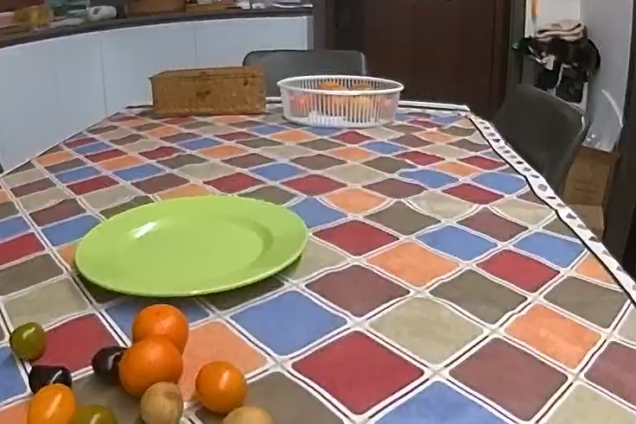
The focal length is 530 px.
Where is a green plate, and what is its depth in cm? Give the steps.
Pixel: (200, 244)
Edge pixels: (75, 258), (307, 234)
Size in the image = sqrt((307 - 75)^2 + (258 - 234)^2) = 233 px
Real size ≈ 21.8 cm
Depth = focal length * real size / size in the image = 530 * 21.8 / 233 = 49.6 cm
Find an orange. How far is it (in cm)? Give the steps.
Pixel: (151, 361)
Edge pixels: (118, 376), (180, 351)
Size in the image = sqrt((180 - 118)^2 + (376 - 351)^2) = 67 px
Real size ≈ 4.1 cm
Depth = focal length * real size / size in the image = 530 * 4.1 / 67 = 32.4 cm
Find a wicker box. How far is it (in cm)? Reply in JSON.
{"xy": [200, 88], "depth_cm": 110.9}
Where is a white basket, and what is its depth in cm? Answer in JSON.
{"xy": [314, 100], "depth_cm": 96.7}
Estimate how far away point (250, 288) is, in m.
0.449
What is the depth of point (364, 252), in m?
0.506
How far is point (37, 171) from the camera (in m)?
0.819
